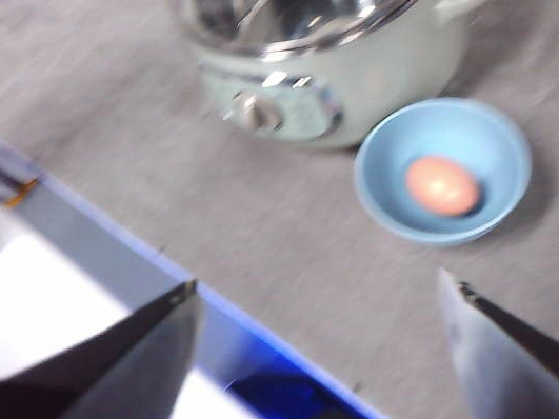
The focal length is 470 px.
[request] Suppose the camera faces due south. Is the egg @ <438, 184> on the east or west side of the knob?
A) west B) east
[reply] A)
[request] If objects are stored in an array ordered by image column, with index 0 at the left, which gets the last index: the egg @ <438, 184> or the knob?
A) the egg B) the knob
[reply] A)
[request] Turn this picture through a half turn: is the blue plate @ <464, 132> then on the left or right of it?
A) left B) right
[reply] A)
